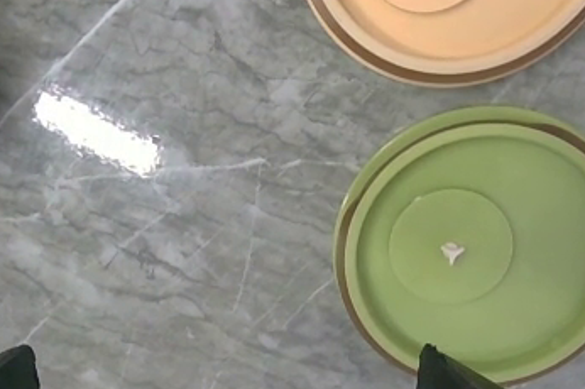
[request] left/right distance from the fingertips to the green lid at column 482, row 244
[reply] 4 inches right
[request] Tell me whether the jaws would still fall short of the green lid at column 482, row 244 once pushed 3 inches along their axis. (yes/no)
[reply] yes
